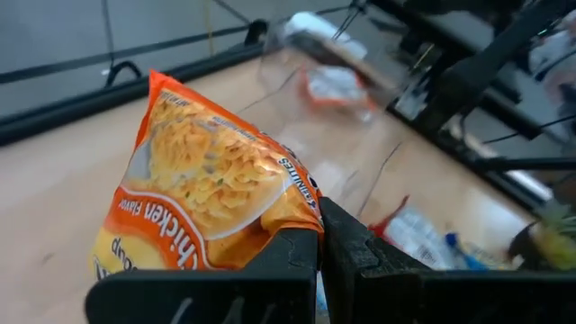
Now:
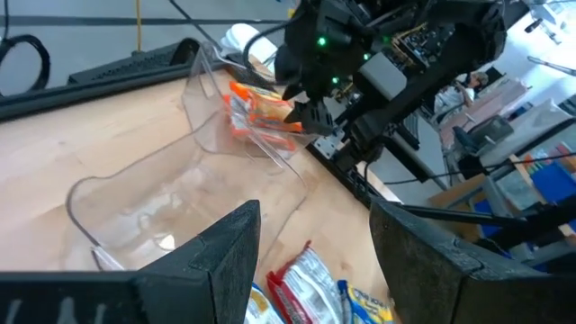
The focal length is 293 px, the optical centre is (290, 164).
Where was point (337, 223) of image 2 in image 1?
[434, 182]
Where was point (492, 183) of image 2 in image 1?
out of view
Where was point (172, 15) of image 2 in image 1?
[235, 25]
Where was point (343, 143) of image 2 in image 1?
[427, 102]
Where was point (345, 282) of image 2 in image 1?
[453, 236]
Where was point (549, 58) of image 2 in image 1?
out of view
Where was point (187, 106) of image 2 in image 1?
[265, 76]
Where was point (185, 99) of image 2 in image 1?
[263, 72]
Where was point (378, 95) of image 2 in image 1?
[462, 47]
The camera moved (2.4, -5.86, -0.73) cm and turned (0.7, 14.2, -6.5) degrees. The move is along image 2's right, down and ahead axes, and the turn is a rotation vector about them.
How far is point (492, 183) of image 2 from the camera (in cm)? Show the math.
Match in image 1: out of view, so can't triangulate
Depth by eye ≈ 288.2 cm
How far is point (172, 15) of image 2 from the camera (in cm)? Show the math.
Match in image 1: (235, 25)
Lens distortion: small
Without the rotation = (235, 25) rotated by (-0.7, -14.2, 6.5) degrees = (173, 9)
Disparity in y = 9 − 15 = -6 px, too small to triangulate
Depth by eye ≈ 235.8 cm
